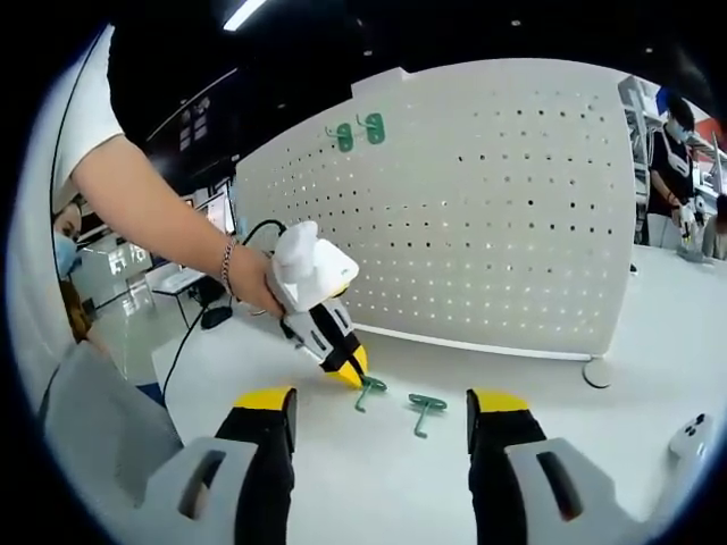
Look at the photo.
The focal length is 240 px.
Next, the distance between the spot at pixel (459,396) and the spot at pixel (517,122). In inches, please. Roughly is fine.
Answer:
About 13in.
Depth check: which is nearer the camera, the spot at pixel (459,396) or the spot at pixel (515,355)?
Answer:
the spot at pixel (459,396)
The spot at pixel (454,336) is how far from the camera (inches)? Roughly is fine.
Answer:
Approximately 13in.
